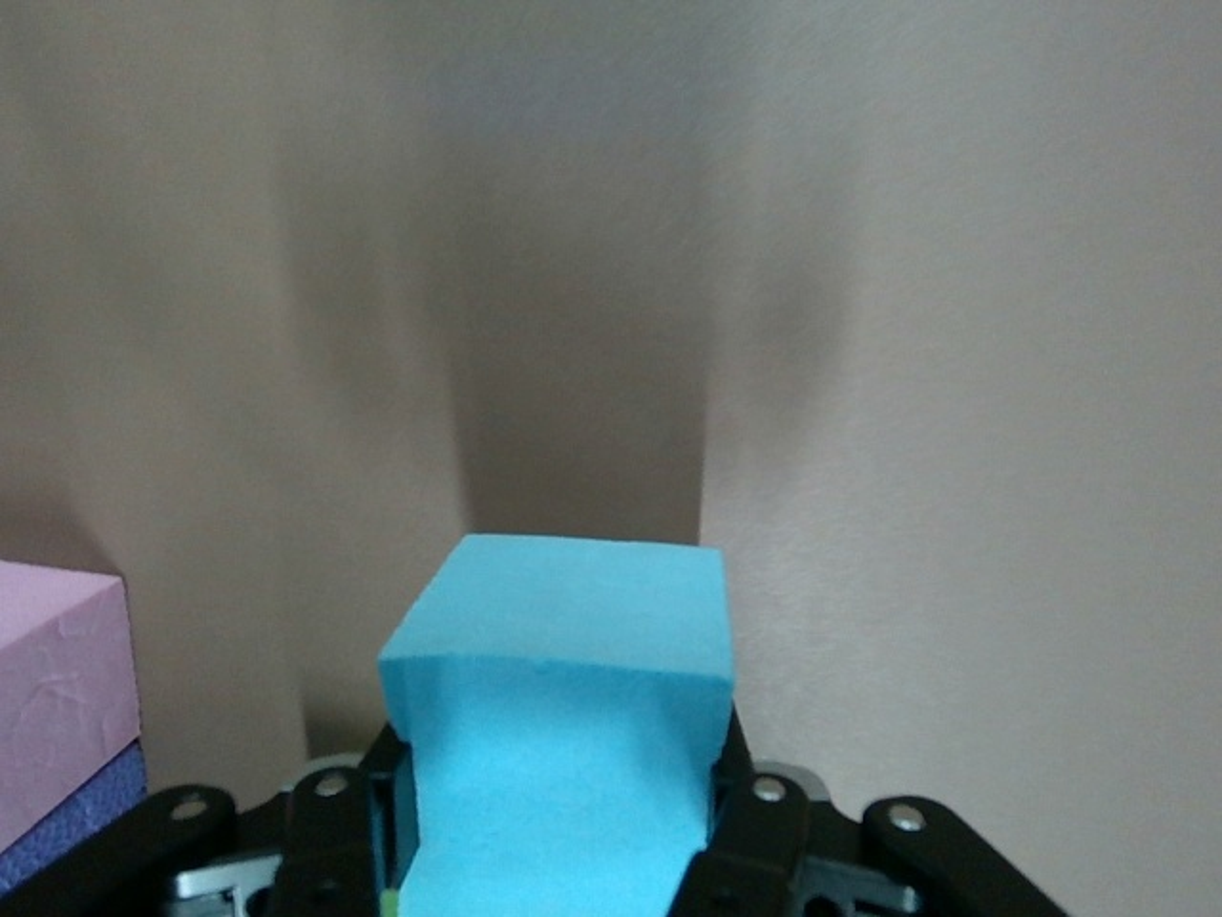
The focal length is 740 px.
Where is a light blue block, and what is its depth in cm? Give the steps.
Location: (558, 669)
Edge pixels: (394, 725), (726, 725)
Size in the image = 726 - 394 = 332 px
Physical size: about 5.6 cm
Distance = focal length * physical size / size in the image = 740 * 5.6 / 332 = 12.5 cm
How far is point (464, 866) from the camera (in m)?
0.130
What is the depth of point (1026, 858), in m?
0.227
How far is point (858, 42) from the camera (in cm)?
17.1
